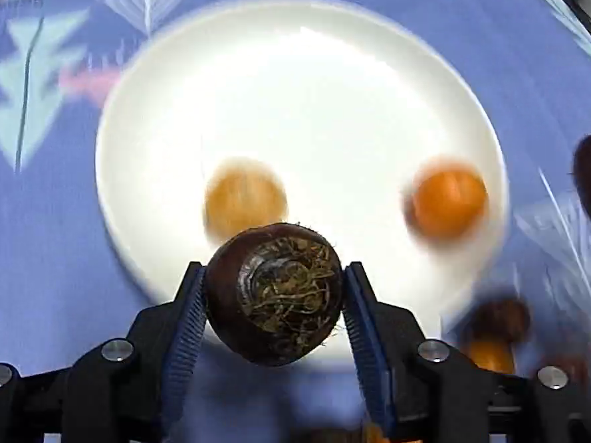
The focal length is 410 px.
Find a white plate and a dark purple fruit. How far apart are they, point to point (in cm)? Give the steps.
White plate: at (314, 88), depth ~ 29.0 cm
Dark purple fruit: at (273, 283), depth ~ 10.4 cm
Gap in the image plane ~ 9.4 cm
Depth gap = 29.0 - 10.4 = 18.6 cm
Total distance = sqrt(gap in the image plane**2 + depth gap**2) = sqrt(9.4**2 + 18.6**2) = 20.8 cm
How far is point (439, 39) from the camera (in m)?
0.346
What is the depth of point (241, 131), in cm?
26.6
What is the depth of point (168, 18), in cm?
32.7
